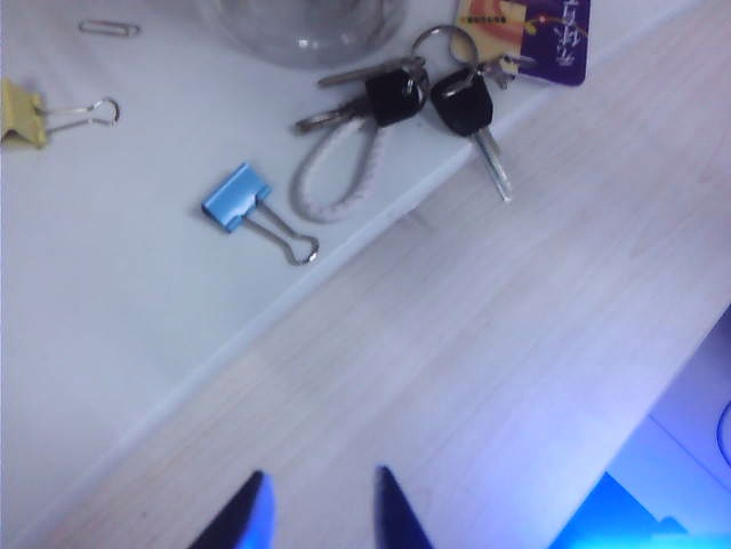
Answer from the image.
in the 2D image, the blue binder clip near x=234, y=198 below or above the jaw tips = above
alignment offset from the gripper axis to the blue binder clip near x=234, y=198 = 1.9 inches left; 0.2 inches up
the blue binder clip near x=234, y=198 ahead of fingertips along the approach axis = 5.3 inches
